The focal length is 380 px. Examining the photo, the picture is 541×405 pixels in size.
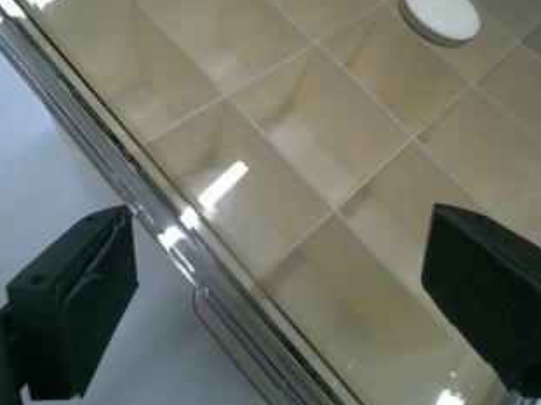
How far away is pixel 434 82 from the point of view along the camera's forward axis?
21.0 centimetres

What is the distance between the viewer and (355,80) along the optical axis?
0.578 ft

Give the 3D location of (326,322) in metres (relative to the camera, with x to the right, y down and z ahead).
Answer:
(0.025, 0.055, 0.173)

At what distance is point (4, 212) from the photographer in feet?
0.50

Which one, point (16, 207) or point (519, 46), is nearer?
point (16, 207)

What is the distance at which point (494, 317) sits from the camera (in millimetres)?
75

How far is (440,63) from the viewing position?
201 mm

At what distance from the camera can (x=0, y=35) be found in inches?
4.02

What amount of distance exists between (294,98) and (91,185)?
115 millimetres

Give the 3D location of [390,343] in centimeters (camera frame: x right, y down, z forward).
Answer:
(5.3, 6.3, 17.1)

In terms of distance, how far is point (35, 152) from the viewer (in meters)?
0.17

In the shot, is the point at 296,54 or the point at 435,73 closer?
the point at 296,54

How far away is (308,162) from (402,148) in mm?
53

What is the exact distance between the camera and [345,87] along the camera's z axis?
7.17 inches

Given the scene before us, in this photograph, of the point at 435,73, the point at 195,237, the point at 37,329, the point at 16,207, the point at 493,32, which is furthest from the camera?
the point at 493,32

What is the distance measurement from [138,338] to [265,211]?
0.08 metres

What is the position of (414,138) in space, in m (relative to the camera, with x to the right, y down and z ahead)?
(0.063, -0.028, 0.170)

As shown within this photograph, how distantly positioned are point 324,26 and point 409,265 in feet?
0.50

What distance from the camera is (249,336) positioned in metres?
0.09

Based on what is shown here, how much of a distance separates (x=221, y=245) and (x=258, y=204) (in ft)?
0.29

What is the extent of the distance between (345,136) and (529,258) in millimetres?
136

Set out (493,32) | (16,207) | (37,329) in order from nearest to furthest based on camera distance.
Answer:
(37,329) → (16,207) → (493,32)

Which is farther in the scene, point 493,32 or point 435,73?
point 493,32
